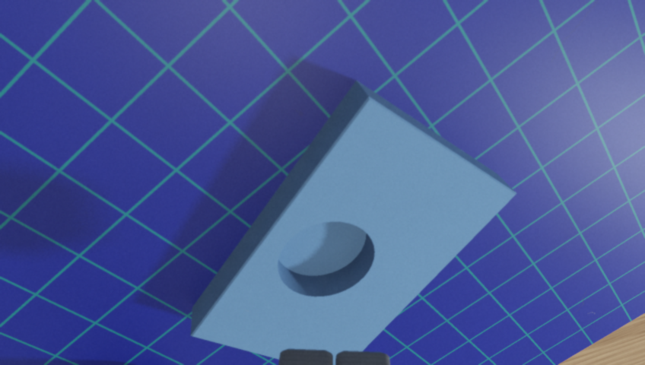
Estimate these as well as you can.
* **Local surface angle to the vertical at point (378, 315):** 90°
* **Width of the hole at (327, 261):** 3.2 centimeters
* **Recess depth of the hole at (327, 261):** 1.0 centimeters
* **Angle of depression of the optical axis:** 56°
